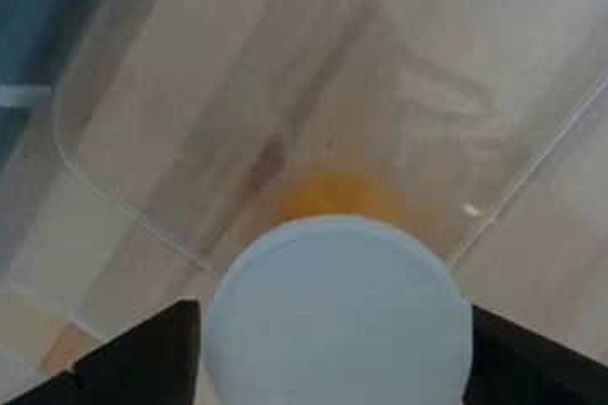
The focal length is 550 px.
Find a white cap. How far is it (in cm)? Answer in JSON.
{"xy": [338, 341], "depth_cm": 8.3}
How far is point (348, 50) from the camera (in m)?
0.141
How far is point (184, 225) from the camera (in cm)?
15.7
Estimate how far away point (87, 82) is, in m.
0.149
